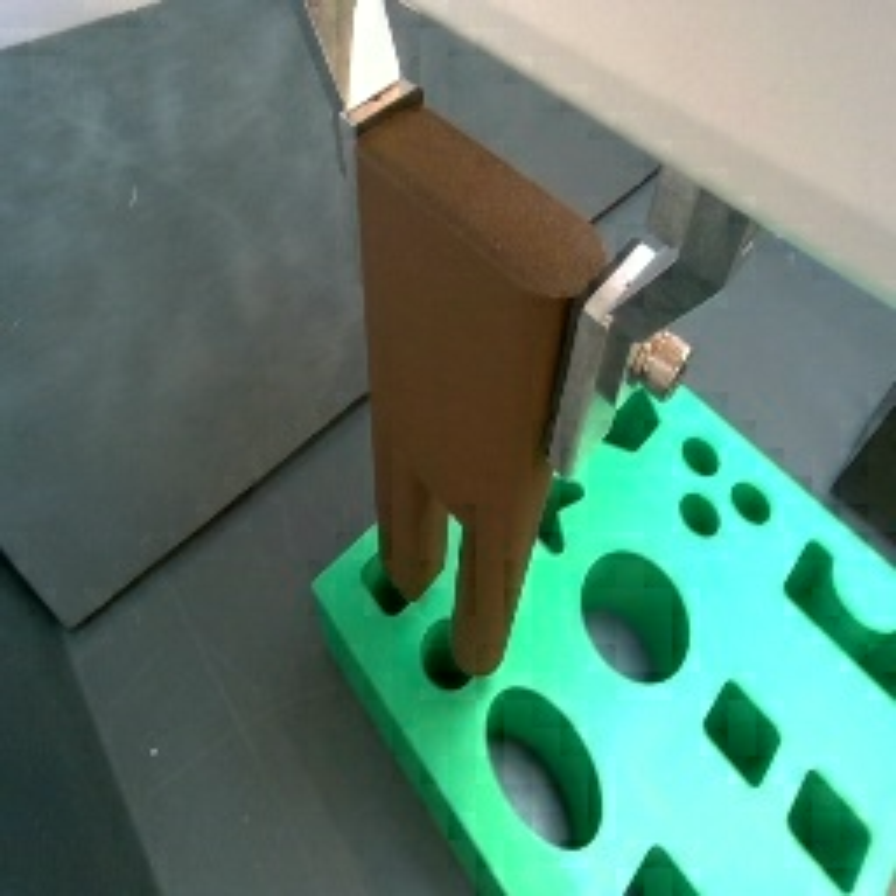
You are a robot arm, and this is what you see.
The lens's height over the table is 28.7 centimeters.
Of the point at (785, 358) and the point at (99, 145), the point at (99, 145) is higher.
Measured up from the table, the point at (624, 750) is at 4.9 centimeters.
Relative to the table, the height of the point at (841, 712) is 5.0 centimeters.
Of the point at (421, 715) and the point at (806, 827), the point at (421, 715) is higher.
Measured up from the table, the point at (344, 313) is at 4.2 centimeters.
